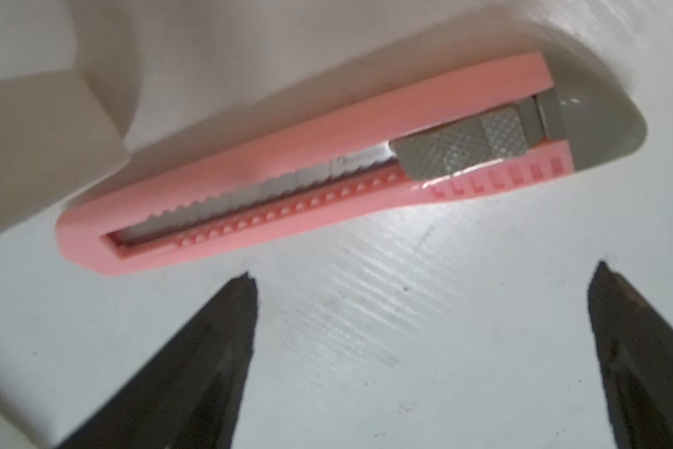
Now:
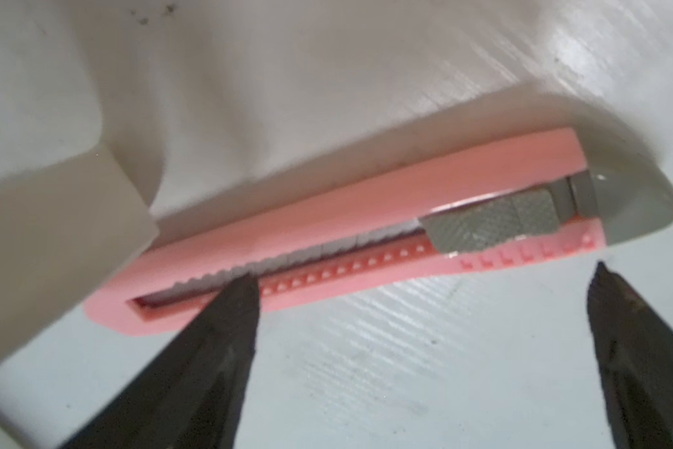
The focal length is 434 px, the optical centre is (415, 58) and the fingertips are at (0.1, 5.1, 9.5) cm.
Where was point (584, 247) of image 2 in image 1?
[552, 173]
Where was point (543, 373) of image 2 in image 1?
[513, 318]
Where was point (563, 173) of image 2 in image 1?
[530, 92]
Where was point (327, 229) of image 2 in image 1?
[301, 158]
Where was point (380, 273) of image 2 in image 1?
[353, 203]
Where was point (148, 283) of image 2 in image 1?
[121, 217]
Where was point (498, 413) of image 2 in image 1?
[468, 362]
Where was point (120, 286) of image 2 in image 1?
[92, 220]
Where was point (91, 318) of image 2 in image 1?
[61, 253]
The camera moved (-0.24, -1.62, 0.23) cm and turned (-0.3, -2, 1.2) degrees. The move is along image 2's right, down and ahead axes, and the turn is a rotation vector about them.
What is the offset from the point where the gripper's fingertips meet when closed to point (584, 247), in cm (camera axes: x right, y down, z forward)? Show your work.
Same point in image 1: (552, 173)
Lens distortion: small
Without the rotation = (552, 173) rotated by (0.3, 2, -1.2) degrees = (571, 169)
Disparity in y = 169 - 247 = -78 px
Pixels from centre = 169 - 58 = 111 px
Depth = (focal length * move down - pixels from centre * move ahead) / disparity = (434 * (-1.62) - 111 * 0.23) / (-78) = (-703.08 - 25.53) / (-78) = -728.61 / (-78) = 9.3 cm
Right of the camera ~ 3.6 cm
Down from the camera ~ 3.8 cm
Offset = (right, down, depth) - fingertips = (3.6, 3.8, 9.3) - (0.1, 5.1, 9.5) = (3.5, -1.3, -0.2) cm
If I closed now, would that point be between the fingertips? maybe
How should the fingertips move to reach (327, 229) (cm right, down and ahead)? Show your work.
Same point in image 1: (301, 158)
Lens distortion: small
Without the rotation = (301, 158) rotated by (0.3, 2, -1.2) degrees = (319, 157)
Disparity in y = 157 - 229 = -72 px
Pixels from centre = 157 - 58 = 99 px
Depth = (focal length * move down - pixels from centre * move ahead) / disparity = (434 * (-1.62) - 99 * 0.23) / (-72) = (-703.08 - 22.77) / (-72) = -725.85 / (-72) = 10.1 cm
Right of the camera ~ -2.1 cm
Down from the camera ~ 3.7 cm
Offset = (right, down, depth) - fingertips = (-2.1, 3.7, 10.1) - (0.1, 5.1, 9.5) = (-2.2, -1.4, 0.6) cm
If I closed now, would that point be between the fingertips? maybe
